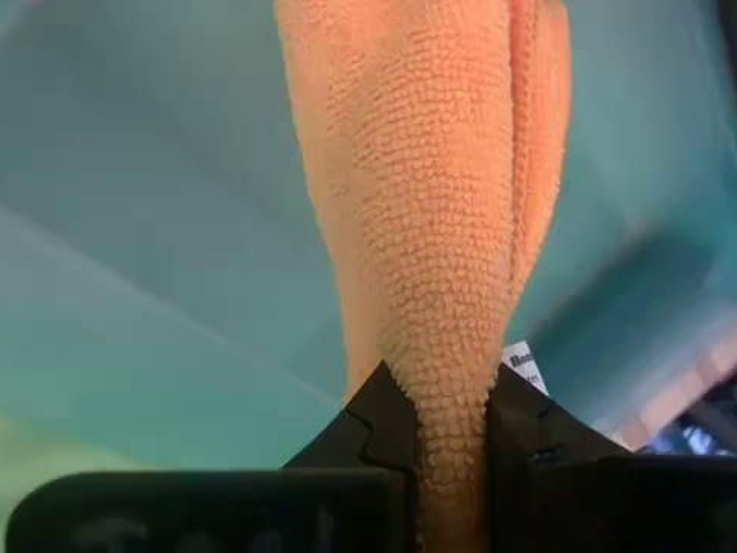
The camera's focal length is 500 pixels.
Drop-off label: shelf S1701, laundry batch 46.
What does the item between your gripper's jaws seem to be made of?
It seems to be made of a soft, looped fabric like terry cloth.
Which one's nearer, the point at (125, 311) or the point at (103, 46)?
The point at (103, 46).
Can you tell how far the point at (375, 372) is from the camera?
8.8 centimetres.
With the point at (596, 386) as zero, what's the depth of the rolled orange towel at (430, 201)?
-14.6 centimetres.
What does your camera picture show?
It shows an orange cloth held between the black jaws of a gripper, against a blurry blue-green background.
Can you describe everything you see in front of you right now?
I see an orange, textured cloth hanging down between the dark jaws of my gripper. Behind it is a blurry blue-green surface, with a small white label bearing printed text near the jaws. The lower right corner has some darker, blurred clutter.
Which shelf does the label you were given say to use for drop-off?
The label says to use shelf S1701.
